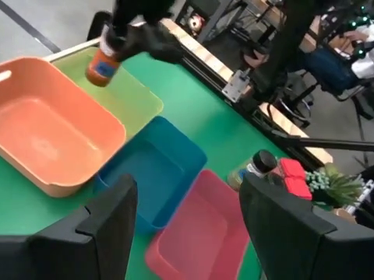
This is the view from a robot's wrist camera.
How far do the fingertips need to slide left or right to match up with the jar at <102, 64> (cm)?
left 10.8 centimetres
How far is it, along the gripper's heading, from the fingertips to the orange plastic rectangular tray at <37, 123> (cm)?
~30.7 centimetres
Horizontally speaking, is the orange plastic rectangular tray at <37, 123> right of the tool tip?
no
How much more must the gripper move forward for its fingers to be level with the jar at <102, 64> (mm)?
~315 millimetres
